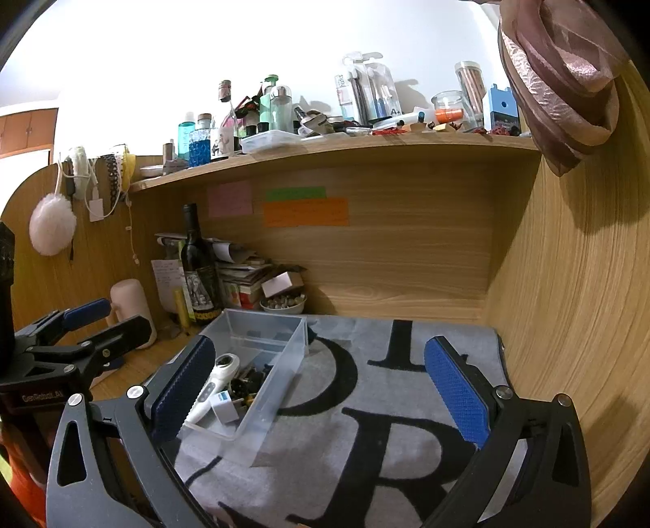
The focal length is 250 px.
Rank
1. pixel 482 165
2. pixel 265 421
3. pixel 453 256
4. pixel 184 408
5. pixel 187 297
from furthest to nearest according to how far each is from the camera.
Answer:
pixel 187 297 > pixel 453 256 > pixel 482 165 > pixel 265 421 > pixel 184 408

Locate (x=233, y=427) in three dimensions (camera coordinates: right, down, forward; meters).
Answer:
(-0.115, 0.213, 0.276)

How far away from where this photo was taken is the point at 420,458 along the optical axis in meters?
0.210

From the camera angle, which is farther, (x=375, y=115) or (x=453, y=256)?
(x=453, y=256)

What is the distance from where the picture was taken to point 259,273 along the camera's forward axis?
0.559 m

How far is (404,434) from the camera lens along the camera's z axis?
25.1 cm

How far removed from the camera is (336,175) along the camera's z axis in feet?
1.666

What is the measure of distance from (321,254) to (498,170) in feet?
1.408

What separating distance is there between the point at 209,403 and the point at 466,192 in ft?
1.927

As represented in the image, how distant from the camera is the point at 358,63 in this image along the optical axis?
1.216 ft

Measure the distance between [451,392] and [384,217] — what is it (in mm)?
461

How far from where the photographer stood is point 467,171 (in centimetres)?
41.2

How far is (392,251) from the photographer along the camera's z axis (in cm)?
52.2

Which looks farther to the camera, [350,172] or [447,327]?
[350,172]

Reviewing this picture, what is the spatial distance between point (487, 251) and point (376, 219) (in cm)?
25.6

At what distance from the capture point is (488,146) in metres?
0.226

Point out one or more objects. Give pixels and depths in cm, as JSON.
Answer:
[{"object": "bin", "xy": [280, 382], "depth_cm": 31.9}]

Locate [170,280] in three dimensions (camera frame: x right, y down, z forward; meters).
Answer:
(-0.372, 0.026, 0.552)
